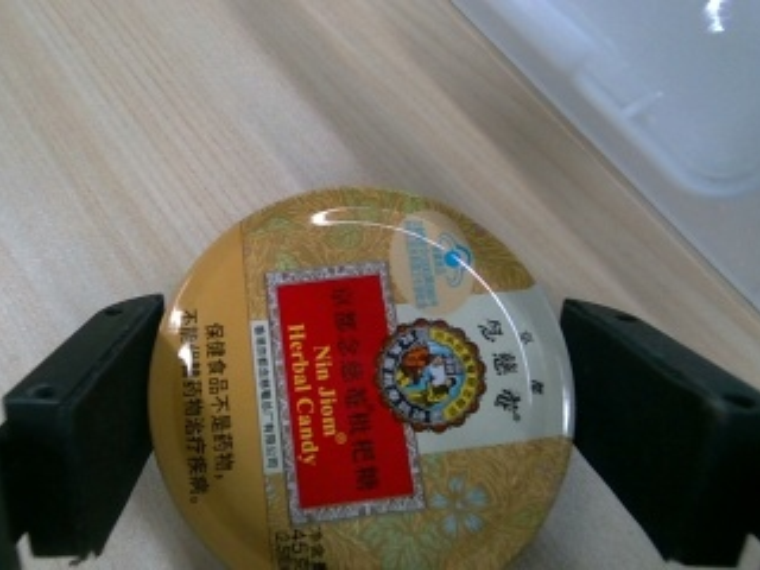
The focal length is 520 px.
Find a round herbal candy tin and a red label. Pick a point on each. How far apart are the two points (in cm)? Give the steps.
Round herbal candy tin: at (362, 397), depth ≈ 8.4 cm
Red label: at (347, 440), depth ≈ 8.2 cm
Difference across the image ≈ 0.7 cm
Depth difference = 8.4 - 8.2 = 0.2 cm
Straight-line distance = √(difference across the image² + depth difference²) = √(0.7² + 0.2²) = 0.7 cm
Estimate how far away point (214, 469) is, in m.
0.081
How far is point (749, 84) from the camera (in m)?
0.059
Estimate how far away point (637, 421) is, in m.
0.072
